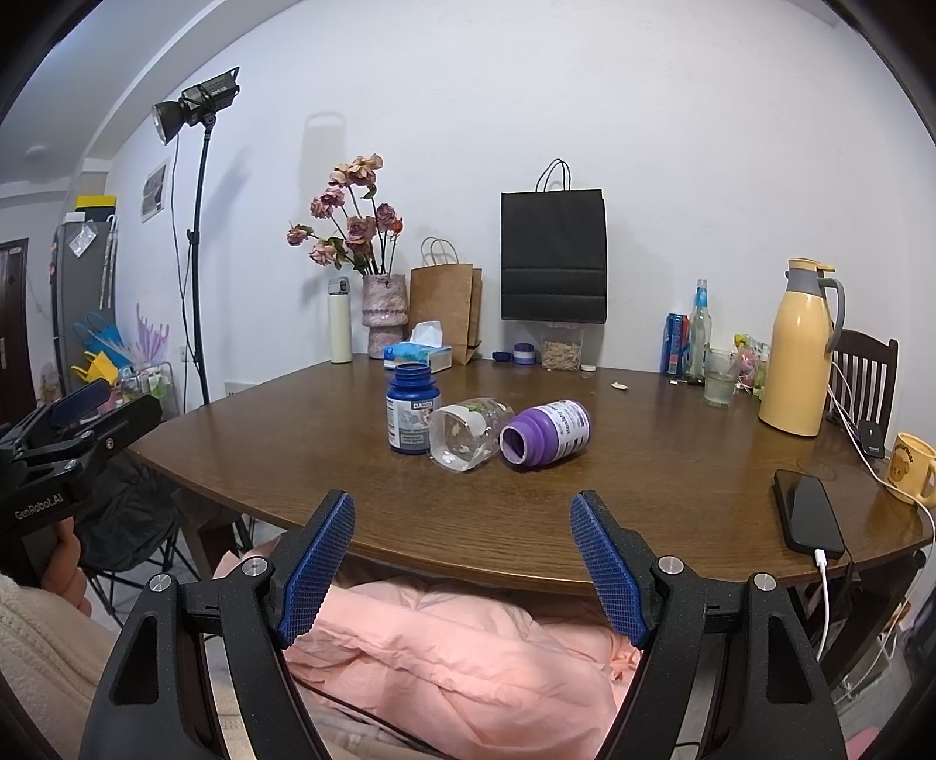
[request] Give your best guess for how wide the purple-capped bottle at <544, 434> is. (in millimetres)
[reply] 61
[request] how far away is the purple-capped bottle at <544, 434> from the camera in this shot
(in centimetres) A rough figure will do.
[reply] 36
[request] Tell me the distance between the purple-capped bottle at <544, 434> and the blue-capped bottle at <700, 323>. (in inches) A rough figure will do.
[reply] 28
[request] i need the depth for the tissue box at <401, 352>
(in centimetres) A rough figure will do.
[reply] 82
